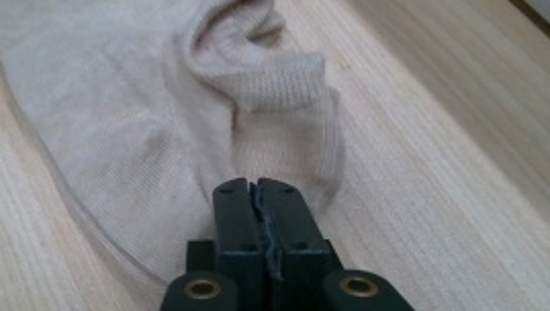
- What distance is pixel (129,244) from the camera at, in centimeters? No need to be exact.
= 11
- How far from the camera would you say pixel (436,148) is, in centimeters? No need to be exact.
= 14
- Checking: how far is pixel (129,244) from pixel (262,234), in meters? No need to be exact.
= 0.05
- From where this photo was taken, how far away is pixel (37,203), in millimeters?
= 121
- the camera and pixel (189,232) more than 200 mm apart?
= Nope.
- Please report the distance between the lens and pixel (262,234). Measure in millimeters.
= 76
